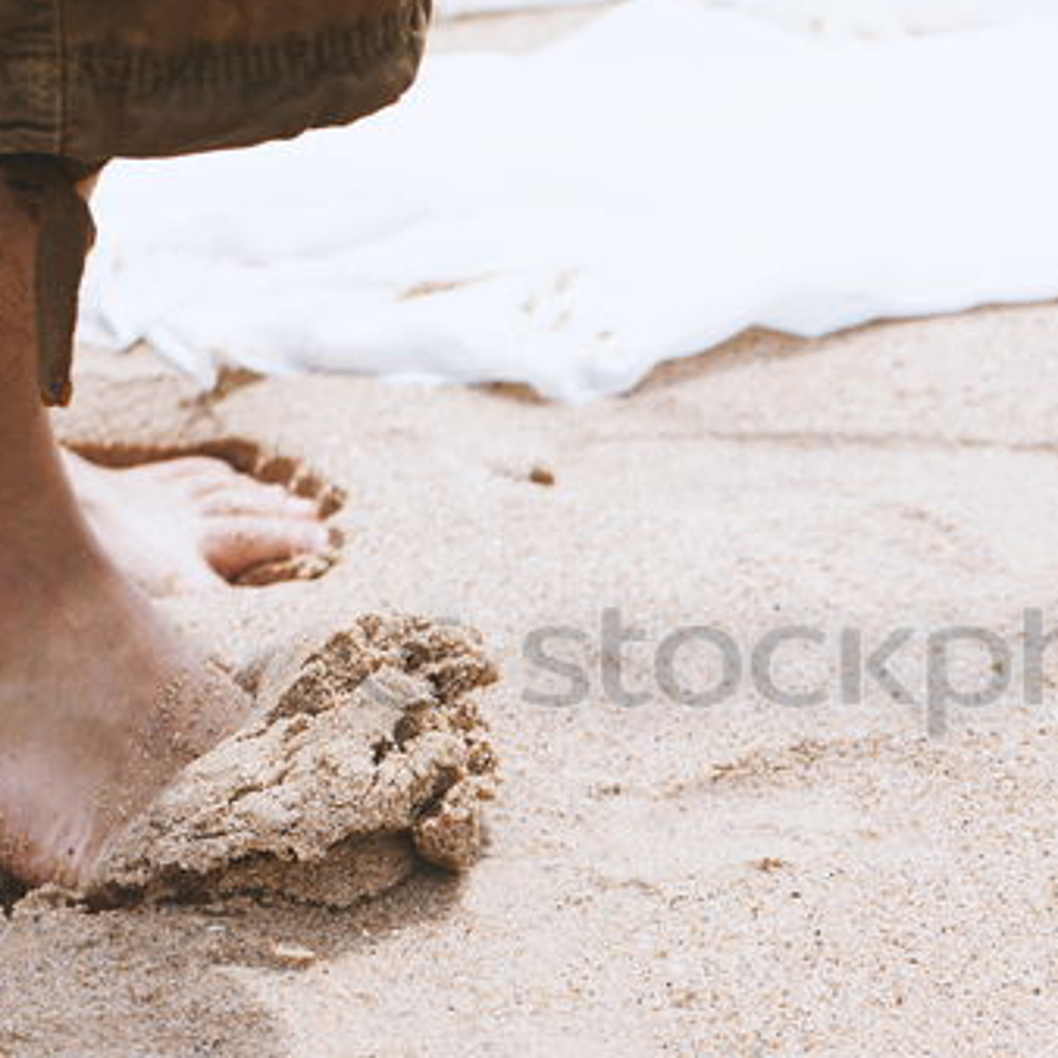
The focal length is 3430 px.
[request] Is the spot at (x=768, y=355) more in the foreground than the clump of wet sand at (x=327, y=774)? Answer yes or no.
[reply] no
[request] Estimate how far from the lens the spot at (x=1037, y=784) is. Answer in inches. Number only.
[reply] 40.1
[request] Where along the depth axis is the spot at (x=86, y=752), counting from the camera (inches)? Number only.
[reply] 38.5
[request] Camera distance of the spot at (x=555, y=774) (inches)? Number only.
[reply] 40.2
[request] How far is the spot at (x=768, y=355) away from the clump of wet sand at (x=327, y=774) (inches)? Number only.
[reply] 13.7
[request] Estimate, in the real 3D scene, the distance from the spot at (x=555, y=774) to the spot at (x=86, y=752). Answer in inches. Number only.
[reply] 5.4
